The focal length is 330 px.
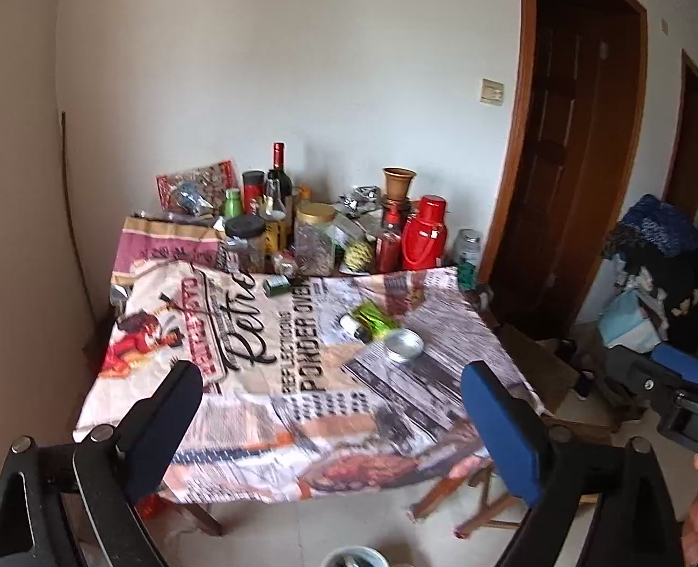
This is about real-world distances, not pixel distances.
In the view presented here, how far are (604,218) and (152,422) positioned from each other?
191.4cm

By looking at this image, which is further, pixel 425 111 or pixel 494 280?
pixel 494 280

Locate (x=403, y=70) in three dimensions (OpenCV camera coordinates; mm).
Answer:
(171, -631, 824)

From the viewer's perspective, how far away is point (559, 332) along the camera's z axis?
68.26 inches

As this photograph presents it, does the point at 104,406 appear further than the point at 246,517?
No

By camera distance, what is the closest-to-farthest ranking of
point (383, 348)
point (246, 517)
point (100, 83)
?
point (383, 348)
point (100, 83)
point (246, 517)

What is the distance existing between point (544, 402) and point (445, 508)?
52.9 cm

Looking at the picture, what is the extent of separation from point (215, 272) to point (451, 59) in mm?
915

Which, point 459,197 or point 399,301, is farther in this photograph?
point 459,197

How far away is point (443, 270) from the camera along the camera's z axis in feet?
2.543

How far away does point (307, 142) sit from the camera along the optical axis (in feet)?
2.984

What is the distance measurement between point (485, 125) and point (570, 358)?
136.0 centimetres

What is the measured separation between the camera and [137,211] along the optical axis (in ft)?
2.936

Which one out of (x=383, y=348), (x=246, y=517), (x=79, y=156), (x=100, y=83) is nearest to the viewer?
(x=383, y=348)

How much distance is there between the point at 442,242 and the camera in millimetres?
752

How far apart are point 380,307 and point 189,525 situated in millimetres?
983

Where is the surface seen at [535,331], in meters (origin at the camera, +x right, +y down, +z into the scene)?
(1.192, 0.313, 1.853)

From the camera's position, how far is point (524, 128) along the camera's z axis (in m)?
0.963

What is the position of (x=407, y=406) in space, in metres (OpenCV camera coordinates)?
(0.093, 0.192, 0.487)

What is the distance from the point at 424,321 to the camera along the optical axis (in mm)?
671

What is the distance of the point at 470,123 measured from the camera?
3.106 feet

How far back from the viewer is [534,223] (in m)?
1.811

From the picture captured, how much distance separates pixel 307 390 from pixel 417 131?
0.831 meters
